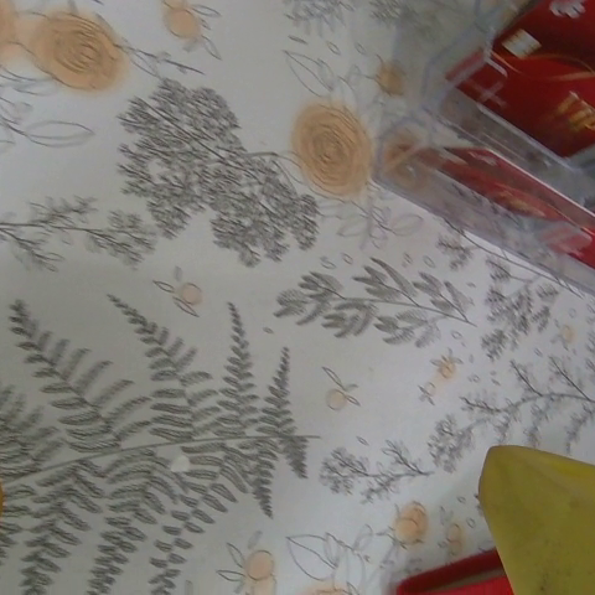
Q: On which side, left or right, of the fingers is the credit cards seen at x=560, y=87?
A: right
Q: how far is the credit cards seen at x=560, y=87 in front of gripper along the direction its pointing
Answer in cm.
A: 14.9 cm
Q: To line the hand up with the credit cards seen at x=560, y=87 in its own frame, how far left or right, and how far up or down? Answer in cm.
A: 13.6 cm to the right, then 6.4 cm up
